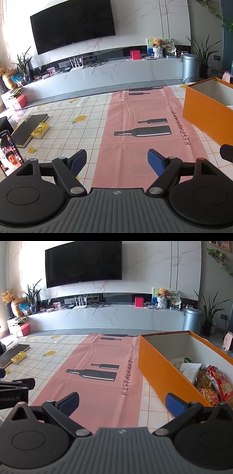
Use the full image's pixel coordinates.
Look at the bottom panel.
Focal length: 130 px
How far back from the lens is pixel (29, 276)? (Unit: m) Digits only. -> 1.646
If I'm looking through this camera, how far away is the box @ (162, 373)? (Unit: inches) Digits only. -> 11.6
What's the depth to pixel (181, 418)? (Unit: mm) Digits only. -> 65
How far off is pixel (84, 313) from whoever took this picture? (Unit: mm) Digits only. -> 1758
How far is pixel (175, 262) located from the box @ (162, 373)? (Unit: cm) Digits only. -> 192.6
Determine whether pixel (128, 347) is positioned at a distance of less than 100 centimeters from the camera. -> Yes
